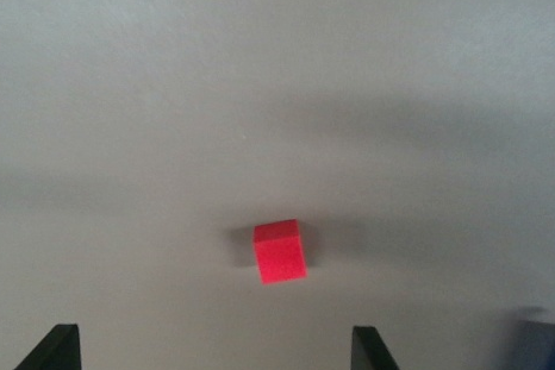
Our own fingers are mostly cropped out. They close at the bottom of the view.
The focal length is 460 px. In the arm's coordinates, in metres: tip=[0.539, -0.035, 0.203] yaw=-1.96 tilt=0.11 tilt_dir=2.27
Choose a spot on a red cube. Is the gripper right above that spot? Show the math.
Red cube: at (278, 240)
Spot straight below the gripper: (245, 212)
Offset right in the picture: about 0.024 m
Offset up in the picture: about -0.015 m
Picture right, in the arm's axes = (cos(yaw), sin(yaw)) = (cos(-1.96), sin(-1.96)) = (-0.379, -0.925)
Picture up, in the arm's axes = (-sin(yaw), cos(yaw)) = (0.925, -0.379)
Move = offset right * picture right + offset up * picture up = 0.024 * (-0.379, -0.925) + (-0.015) * (0.925, -0.379) = (-0.023, -0.017) m
New position = tip + move = (0.539, -0.035) + (-0.023, -0.017) = (0.516, -0.052) m
Length of the move = sqrt((-0.023)^2 + (-0.017)^2) = 0.029 m
Lined up (within 0.02 m)? 0.029 >= 0.02, so no
